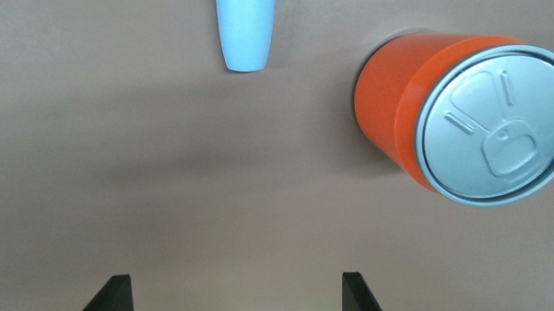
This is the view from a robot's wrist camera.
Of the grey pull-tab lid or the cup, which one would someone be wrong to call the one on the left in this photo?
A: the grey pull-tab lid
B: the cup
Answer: A
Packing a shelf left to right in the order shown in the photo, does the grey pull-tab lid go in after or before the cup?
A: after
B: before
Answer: A
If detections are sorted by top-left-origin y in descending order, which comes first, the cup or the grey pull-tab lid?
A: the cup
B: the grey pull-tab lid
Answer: B
